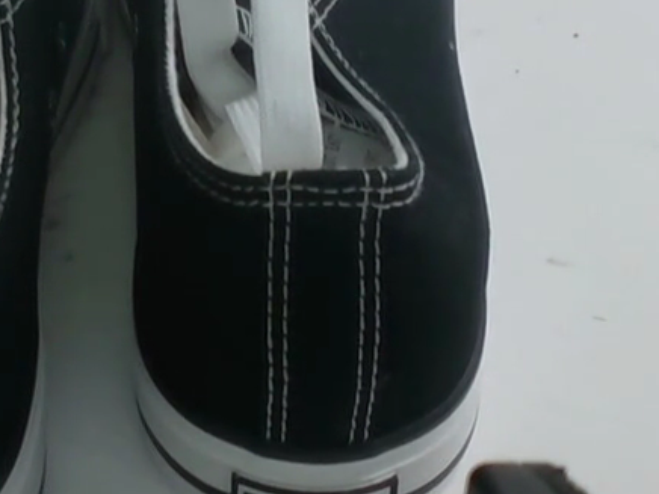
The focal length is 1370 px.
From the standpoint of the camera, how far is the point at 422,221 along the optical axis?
22.9 cm

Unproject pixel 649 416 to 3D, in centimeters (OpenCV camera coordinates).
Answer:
(6.4, 3.5, 29.8)

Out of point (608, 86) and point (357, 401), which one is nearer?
point (357, 401)

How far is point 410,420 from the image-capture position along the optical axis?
245 millimetres

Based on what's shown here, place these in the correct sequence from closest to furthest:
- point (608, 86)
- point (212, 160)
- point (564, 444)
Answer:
point (212, 160)
point (564, 444)
point (608, 86)

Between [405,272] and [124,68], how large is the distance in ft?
0.527

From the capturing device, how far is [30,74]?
0.268 m

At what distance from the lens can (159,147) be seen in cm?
23.8

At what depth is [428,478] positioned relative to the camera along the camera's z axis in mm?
261

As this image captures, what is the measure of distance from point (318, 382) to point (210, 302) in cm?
2.3

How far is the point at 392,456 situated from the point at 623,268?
10.3cm

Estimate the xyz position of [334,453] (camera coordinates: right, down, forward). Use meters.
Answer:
(0.001, 0.036, 0.242)

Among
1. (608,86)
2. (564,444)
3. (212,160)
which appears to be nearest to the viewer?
(212,160)

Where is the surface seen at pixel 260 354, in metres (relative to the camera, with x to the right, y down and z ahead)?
(-0.012, 0.018, 0.233)

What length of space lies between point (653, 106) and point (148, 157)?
0.554 feet

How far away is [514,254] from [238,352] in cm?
11.2

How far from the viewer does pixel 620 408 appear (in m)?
0.298

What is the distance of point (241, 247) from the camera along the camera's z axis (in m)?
0.224

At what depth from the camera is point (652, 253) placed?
33.1cm

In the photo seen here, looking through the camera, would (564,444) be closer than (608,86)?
Yes

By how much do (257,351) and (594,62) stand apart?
7.15 inches

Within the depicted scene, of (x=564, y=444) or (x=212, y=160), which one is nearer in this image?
(x=212, y=160)

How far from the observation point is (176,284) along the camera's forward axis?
0.240 m
